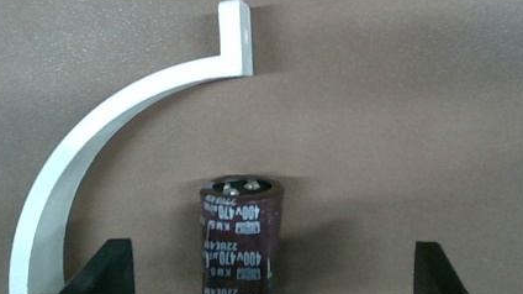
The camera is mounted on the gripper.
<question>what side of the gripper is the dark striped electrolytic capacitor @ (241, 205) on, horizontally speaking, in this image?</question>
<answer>left</answer>
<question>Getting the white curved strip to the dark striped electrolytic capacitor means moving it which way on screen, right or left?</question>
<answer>right</answer>
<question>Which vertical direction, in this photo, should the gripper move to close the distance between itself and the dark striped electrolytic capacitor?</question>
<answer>up</answer>
